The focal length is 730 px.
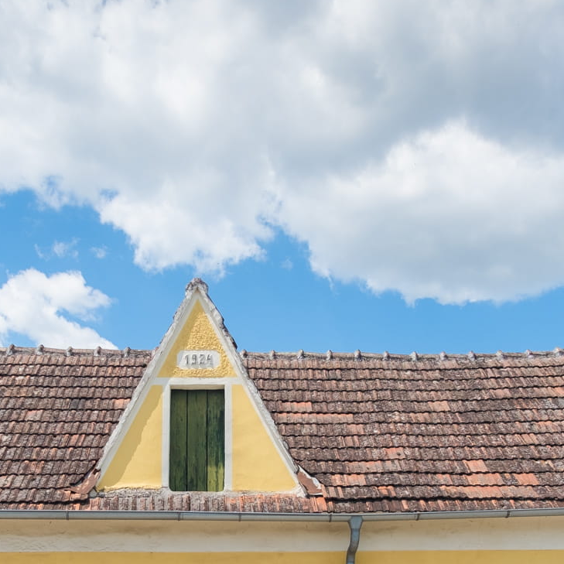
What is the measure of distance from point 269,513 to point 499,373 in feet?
16.3

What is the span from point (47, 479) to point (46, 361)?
262 cm

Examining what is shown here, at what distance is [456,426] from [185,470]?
408cm

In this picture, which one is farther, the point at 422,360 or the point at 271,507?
the point at 422,360

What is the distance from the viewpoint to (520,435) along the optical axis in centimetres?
1086

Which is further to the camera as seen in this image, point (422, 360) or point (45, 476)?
point (422, 360)

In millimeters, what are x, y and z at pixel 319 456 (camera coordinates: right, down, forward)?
(480, 2406, 10065)

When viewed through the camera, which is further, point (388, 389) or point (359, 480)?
point (388, 389)

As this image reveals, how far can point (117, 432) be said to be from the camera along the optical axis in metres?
9.26

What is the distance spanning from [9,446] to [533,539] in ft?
23.1

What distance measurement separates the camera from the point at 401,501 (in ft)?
31.2

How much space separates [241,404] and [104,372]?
8.78 ft

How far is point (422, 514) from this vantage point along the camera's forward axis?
933 cm

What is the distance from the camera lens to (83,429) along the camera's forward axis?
1003cm

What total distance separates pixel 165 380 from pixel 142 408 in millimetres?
477

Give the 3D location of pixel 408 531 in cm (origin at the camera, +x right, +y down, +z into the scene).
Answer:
(161, 326, 965)

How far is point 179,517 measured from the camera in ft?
29.2

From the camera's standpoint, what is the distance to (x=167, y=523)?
9194 millimetres

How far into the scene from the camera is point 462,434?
35.4 feet

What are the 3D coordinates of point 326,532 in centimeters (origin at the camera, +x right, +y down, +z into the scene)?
(55, 325, 947)

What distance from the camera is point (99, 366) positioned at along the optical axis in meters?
11.3
